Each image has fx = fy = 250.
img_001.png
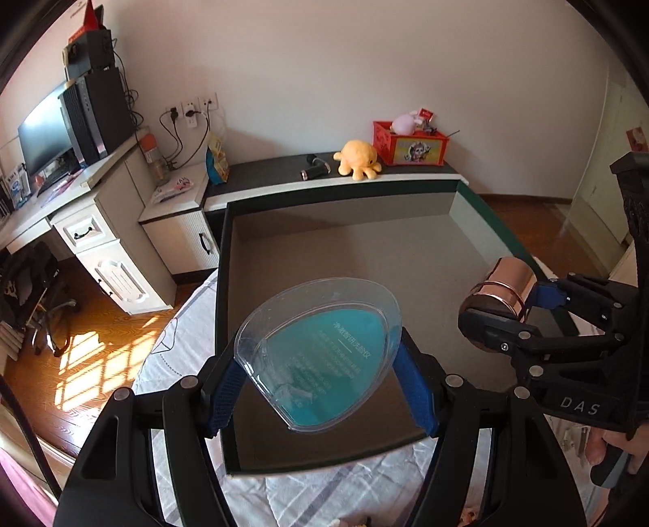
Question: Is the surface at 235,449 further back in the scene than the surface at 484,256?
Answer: No

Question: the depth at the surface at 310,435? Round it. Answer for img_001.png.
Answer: Approximately 15 centimetres

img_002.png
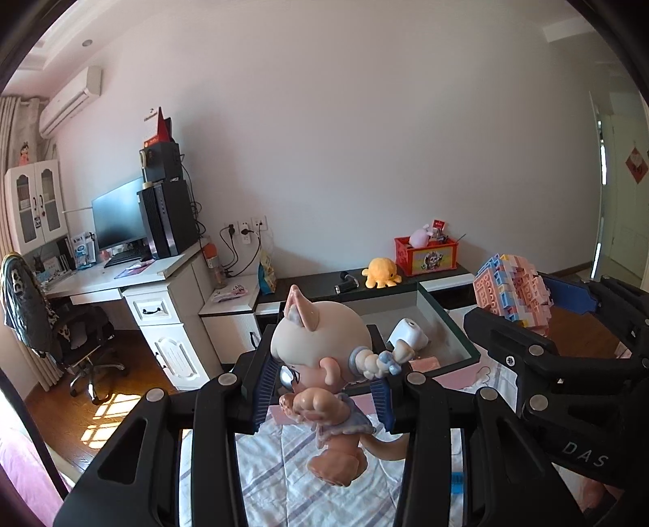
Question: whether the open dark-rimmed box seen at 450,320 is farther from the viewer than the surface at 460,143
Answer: No

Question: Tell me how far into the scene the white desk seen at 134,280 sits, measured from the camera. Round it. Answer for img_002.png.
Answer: Approximately 90 centimetres

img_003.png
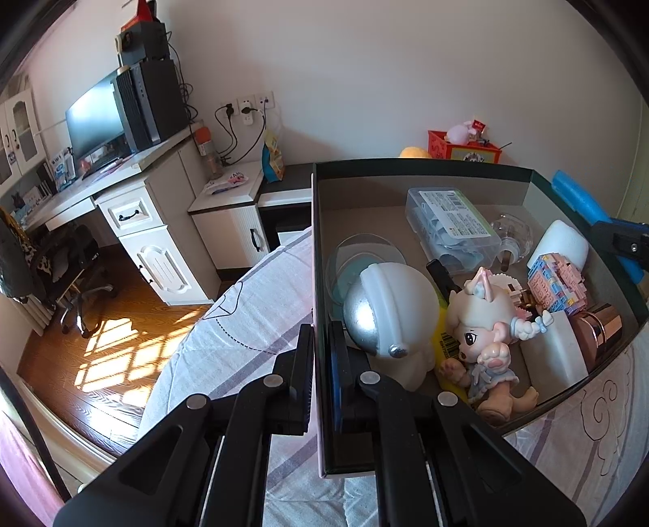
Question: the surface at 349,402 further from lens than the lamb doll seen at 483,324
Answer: No

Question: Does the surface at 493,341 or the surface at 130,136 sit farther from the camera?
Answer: The surface at 130,136

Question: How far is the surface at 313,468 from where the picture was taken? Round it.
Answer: Approximately 10 centimetres

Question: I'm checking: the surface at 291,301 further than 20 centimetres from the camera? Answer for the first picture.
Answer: No

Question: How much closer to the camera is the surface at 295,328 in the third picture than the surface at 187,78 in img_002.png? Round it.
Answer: 88 centimetres

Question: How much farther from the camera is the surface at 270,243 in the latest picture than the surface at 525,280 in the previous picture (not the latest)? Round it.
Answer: 97 centimetres

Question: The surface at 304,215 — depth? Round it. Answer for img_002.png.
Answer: Approximately 138 centimetres

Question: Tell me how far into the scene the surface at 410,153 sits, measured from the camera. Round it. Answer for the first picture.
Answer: Approximately 102 centimetres

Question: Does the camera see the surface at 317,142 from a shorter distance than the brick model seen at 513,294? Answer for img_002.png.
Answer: No

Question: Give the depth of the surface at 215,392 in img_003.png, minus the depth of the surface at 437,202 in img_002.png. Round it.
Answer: -125 centimetres

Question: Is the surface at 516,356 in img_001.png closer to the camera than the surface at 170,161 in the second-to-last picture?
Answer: Yes

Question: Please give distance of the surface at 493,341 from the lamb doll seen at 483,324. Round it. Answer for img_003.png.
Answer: Approximately 1 centimetre

